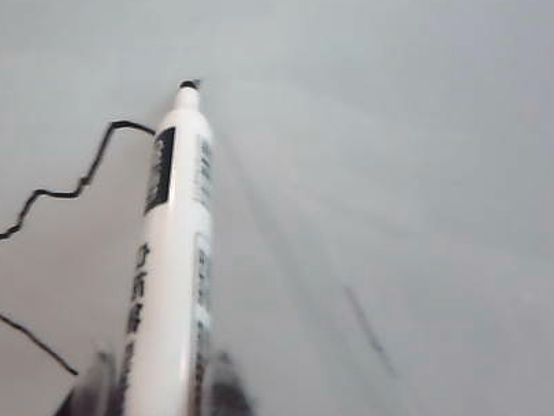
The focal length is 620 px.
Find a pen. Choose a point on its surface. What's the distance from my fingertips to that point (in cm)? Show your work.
Where the fingertips would meet: at (160, 363), depth ≈ 9.6 cm
Pen: at (170, 259), depth ≈ 11.3 cm
Ahead = object depth - fingertip depth = 11.3 - 9.6 = 1.7 cm
Right of the fingertips ≈ 0.0 cm
Down from the fingertips ≈ -1.2 cm
Total distance = sqrt(ahead^2 + right^2 + down^2) = sqrt(1.7^2 + 0.0^2 + (-1.2)^2) = 2.1 cm
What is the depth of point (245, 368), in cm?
19.9
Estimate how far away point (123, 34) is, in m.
0.198
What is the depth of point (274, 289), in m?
0.187
